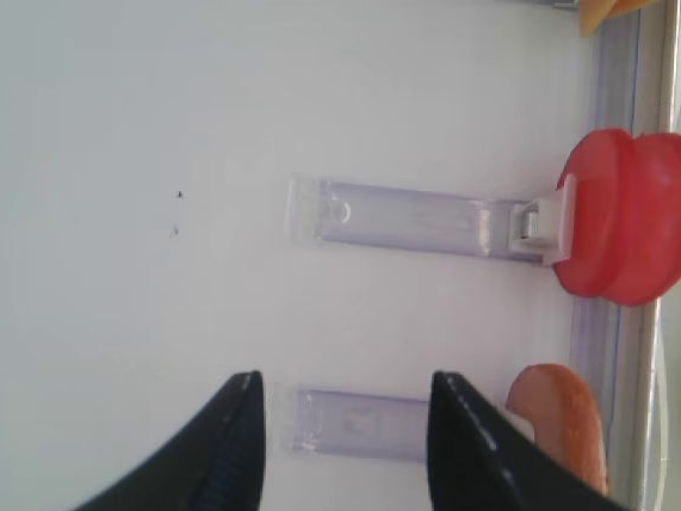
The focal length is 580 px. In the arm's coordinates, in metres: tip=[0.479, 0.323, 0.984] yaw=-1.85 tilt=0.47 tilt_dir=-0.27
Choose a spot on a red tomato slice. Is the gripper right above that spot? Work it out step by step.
Red tomato slice: pixel (601, 164)
Going straight down, the gripper lands at: (344, 347)
Error right in the image ~ 0.118 m
Error up in the image ~ 0.085 m
Image right, in the arm's axes = (cos(yaw), sin(yaw)) = (cos(-1.85), sin(-1.85)) = (-0.276, -0.961)
Image up, in the arm's axes = (-sin(yaw), cos(yaw)) = (0.961, -0.276)
Move = error right * image right + error up * image up = 0.118 * (-0.276, -0.961) + 0.085 * (0.961, -0.276) = (0.049, -0.137) m
Target = tip + move = (0.479, 0.323) + (0.049, -0.137) = (0.528, 0.186) m
Distance to move = sqrt(0.049**2 + (-0.137)**2) = 0.145 m
Lined up (within 0.02 m)? 0.145 >= 0.02, so no
